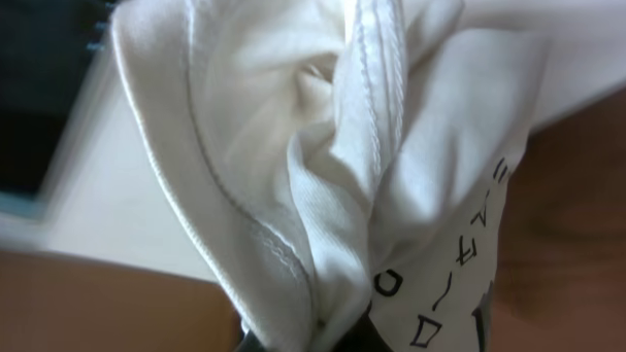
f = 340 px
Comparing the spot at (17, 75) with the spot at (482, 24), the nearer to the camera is the spot at (482, 24).
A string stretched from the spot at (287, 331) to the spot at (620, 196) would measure 14 inches.
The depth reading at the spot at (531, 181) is 14 inches.
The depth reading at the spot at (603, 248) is 11 inches.
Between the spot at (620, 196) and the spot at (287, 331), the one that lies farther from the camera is the spot at (620, 196).
